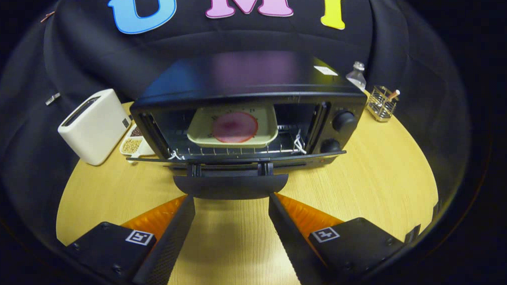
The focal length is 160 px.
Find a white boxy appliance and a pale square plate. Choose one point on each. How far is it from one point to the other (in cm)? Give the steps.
White boxy appliance: at (95, 126), depth ≈ 29.7 cm
Pale square plate: at (205, 134), depth ≈ 27.6 cm
Offset in the image plane ≈ 28.4 cm
Depth offset = 29.7 - 27.6 = 2.1 cm
Straight-line distance = sqrt(offset in the image plane^2 + depth offset^2) = sqrt(28.4^2 + 2.1^2) = 28.5 cm
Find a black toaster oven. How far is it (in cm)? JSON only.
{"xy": [250, 95], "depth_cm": 15.6}
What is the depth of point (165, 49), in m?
0.553
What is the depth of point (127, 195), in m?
0.260
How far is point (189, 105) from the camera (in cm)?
16.4
